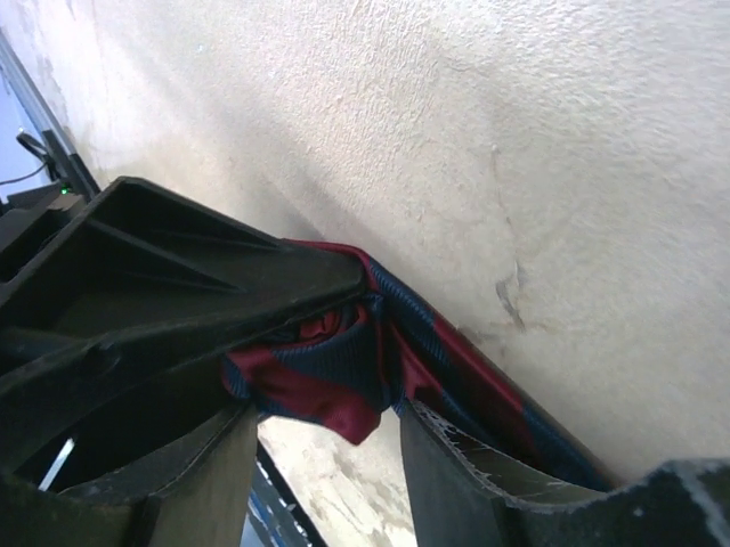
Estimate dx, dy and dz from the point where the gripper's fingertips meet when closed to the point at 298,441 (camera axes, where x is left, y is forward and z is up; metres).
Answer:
(0.026, 0.131, -0.057)

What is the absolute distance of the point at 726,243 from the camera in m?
0.081

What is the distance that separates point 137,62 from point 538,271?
24.0cm

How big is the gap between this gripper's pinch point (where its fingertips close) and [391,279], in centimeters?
4.1

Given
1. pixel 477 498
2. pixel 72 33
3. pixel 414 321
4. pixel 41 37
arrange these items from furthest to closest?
pixel 41 37 → pixel 72 33 → pixel 414 321 → pixel 477 498

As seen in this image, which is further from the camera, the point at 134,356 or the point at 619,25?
the point at 134,356

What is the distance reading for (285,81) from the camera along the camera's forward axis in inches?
6.14

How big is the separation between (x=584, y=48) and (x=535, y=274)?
4.5 cm

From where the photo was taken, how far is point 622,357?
4.01 inches

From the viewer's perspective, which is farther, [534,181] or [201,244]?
[201,244]

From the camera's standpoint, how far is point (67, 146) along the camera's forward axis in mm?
498

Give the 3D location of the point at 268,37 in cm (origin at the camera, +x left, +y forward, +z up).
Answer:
(3.1, 15.5, 7.5)

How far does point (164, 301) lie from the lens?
131mm

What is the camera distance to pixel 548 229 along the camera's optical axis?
104 millimetres

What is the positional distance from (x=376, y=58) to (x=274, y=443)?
0.257 meters

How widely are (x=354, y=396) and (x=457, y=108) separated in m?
0.089

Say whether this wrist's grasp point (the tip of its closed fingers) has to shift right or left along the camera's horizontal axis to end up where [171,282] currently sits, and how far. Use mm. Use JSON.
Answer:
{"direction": "left", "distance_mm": 42}

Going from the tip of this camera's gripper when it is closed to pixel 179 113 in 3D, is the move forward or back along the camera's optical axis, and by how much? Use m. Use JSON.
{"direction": "forward", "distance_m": 0.088}

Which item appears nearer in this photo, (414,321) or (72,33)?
(414,321)

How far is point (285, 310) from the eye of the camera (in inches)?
5.28

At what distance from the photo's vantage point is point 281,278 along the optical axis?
0.143 meters

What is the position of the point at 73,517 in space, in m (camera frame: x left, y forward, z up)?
(0.026, 0.041, -0.022)

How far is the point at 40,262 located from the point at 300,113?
0.087 metres

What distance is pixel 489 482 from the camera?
0.275 ft

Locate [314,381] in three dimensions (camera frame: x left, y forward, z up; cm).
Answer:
(1.5, 14.5, -3.2)

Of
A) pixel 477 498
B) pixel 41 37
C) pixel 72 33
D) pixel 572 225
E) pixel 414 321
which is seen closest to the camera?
pixel 477 498

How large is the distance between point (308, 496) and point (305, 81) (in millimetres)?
246
